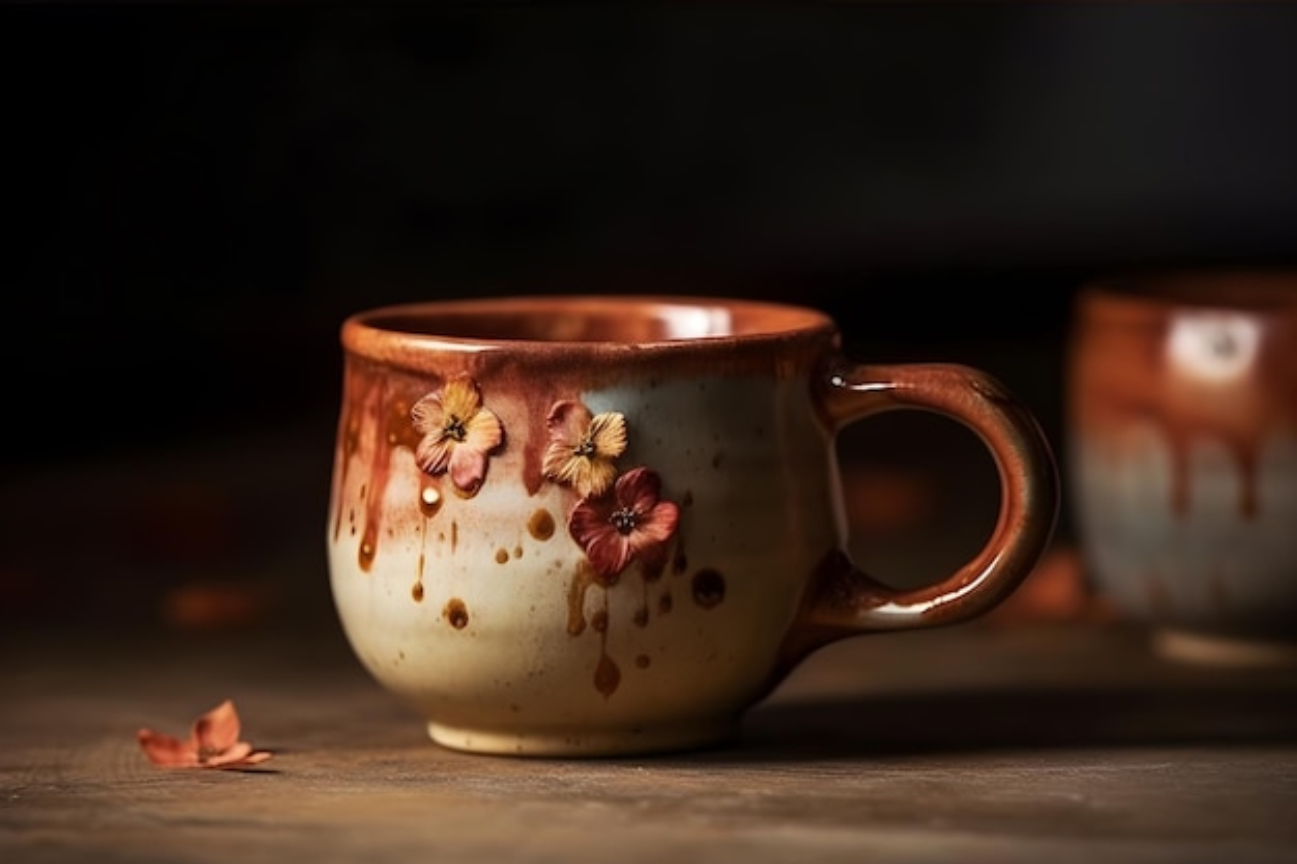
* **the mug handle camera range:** 27.5 inches.
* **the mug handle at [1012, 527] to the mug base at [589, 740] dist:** 3.1 inches.
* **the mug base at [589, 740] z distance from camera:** 27.6 inches.
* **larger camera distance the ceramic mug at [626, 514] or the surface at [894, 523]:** The surface at [894, 523].
